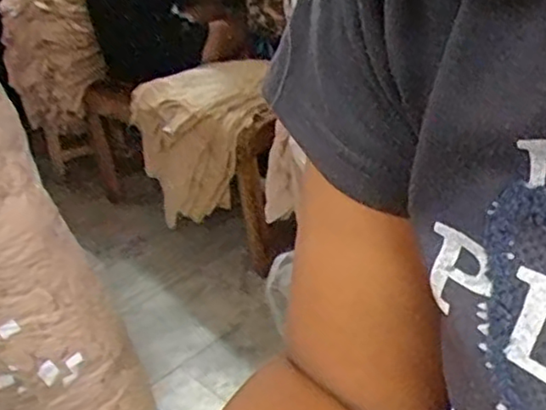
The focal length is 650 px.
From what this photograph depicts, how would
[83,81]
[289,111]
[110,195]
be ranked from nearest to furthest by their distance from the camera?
[289,111], [83,81], [110,195]

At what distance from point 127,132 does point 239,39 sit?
42.5 cm

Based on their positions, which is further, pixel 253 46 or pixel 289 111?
pixel 253 46

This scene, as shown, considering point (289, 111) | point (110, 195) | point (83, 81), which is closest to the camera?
point (289, 111)

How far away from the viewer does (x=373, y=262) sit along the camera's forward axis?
245mm

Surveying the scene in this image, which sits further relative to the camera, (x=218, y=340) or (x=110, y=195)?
(x=110, y=195)

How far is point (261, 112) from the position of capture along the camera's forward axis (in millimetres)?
1586

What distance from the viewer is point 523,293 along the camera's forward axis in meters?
0.167

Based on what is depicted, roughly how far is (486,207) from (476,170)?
1.0 cm

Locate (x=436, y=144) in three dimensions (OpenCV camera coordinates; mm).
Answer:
(45, -17, 180)

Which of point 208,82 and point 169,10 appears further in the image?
point 169,10

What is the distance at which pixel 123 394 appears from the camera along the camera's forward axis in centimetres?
130.0

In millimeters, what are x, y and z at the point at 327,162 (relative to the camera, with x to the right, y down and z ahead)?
(20, -16, 247)

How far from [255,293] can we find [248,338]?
0.139m

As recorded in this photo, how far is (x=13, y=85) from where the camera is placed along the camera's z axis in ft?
5.703

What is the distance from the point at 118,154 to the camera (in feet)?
6.355

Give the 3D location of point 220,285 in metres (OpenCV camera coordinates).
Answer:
(-0.138, 0.210, 1.715)

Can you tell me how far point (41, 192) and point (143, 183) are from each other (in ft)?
2.975

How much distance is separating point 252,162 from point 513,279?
1.417m

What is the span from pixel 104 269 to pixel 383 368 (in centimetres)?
158.9

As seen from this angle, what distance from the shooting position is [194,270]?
73.62 inches

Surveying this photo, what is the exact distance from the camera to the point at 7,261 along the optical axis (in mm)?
1065

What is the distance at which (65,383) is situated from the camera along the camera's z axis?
1.204m
